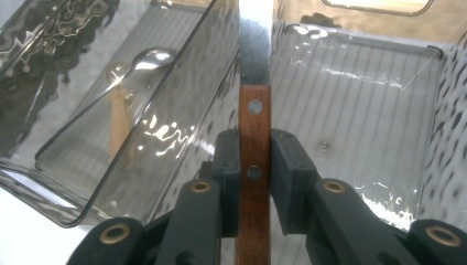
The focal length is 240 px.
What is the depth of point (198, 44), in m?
0.191
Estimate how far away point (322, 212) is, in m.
0.061
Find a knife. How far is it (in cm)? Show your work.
Pixel: (254, 23)
Edge pixels: (239, 132), (269, 132)
Apparent span = 269 - 239 = 30 px
True span ≈ 1.0 cm
Distance from the camera = focal length · true span / apparent span = 240 · 1.0 / 30 = 8.0 cm
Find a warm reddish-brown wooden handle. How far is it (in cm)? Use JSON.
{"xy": [253, 237], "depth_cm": 8.6}
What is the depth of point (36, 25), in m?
0.253
